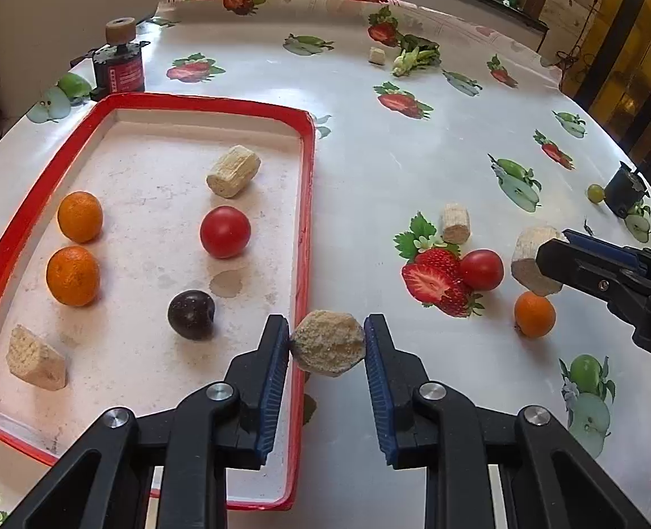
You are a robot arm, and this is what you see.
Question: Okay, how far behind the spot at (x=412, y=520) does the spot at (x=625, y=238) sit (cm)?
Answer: Roughly 20.5 cm.

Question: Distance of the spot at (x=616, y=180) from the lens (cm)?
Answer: I'd say 37.2 cm.

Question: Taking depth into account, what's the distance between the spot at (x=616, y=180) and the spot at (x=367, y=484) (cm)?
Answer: Just about 51.2 cm.

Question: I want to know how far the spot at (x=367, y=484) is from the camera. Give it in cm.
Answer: 16.2 cm, roughly.

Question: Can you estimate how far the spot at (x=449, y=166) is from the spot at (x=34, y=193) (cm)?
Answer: Estimated: 37.8 cm.

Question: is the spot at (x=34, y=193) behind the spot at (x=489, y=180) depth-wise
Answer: No

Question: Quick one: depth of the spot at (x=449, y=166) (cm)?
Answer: 33.9 cm.

